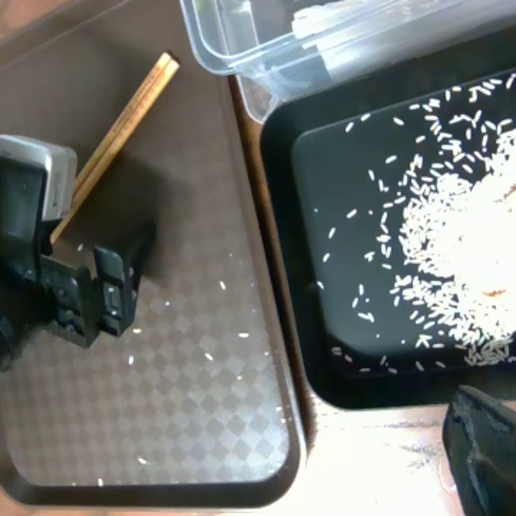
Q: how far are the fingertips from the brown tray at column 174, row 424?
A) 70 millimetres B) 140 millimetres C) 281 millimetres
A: C) 281 millimetres
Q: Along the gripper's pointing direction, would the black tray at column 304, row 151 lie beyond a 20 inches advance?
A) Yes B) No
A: B) No
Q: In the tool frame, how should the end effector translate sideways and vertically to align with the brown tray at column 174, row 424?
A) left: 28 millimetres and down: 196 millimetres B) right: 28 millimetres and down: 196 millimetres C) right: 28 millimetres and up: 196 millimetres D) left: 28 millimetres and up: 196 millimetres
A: A) left: 28 millimetres and down: 196 millimetres
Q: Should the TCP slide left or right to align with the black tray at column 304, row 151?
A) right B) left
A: A) right
